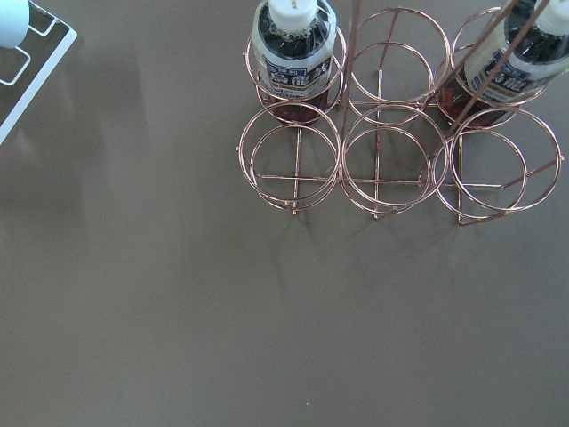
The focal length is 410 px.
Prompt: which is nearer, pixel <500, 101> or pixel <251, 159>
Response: pixel <500, 101>

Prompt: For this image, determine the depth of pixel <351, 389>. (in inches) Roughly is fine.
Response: 17 in

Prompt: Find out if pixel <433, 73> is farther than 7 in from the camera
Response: yep

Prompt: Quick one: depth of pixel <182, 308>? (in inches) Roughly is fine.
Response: 18 in

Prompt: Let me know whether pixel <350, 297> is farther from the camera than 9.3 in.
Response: yep

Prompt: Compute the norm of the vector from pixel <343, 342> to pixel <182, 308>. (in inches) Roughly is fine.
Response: 7 in

